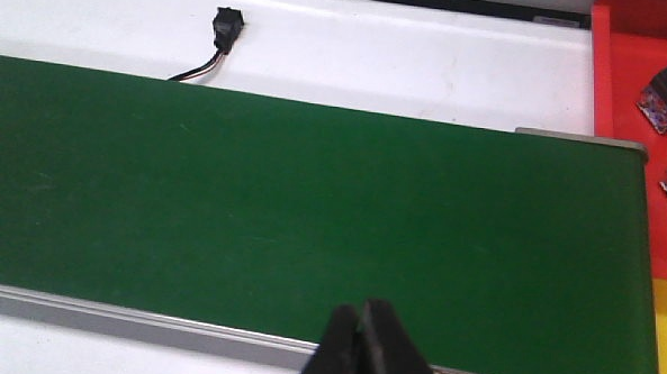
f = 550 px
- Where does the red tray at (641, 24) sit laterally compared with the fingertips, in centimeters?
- It comes to 22.6cm right.
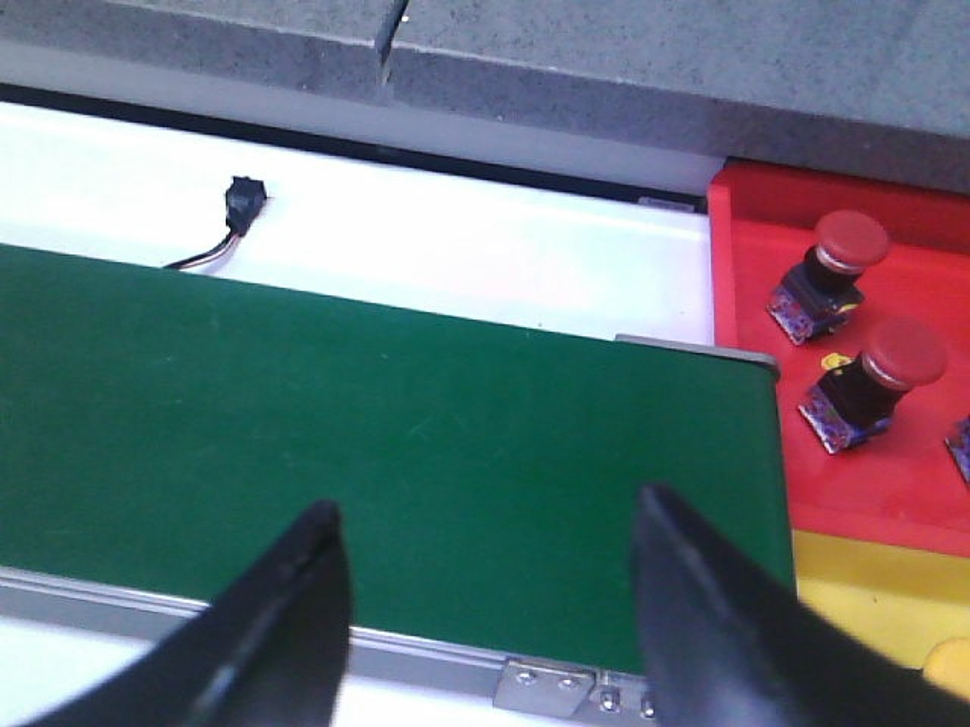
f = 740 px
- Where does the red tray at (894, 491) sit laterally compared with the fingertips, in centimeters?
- It comes to 21.1cm right.
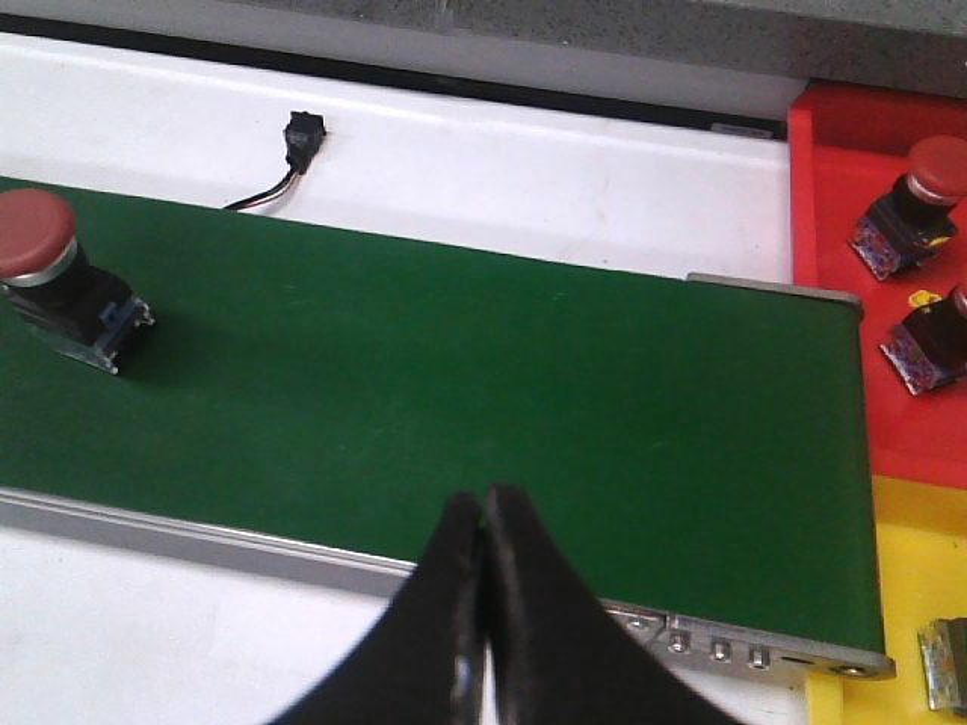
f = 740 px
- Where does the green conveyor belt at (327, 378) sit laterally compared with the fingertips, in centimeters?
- It comes to 6.8cm left.
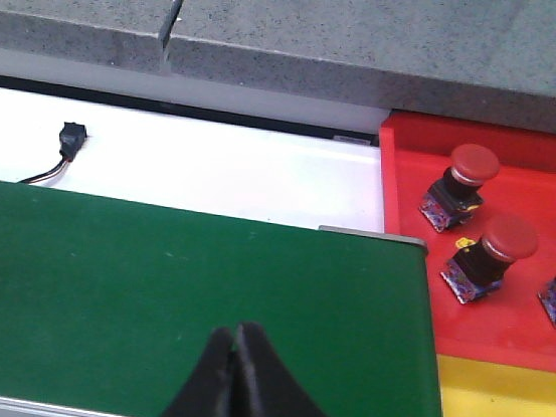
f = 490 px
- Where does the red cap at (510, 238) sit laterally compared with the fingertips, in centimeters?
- It comes to 19.1cm right.
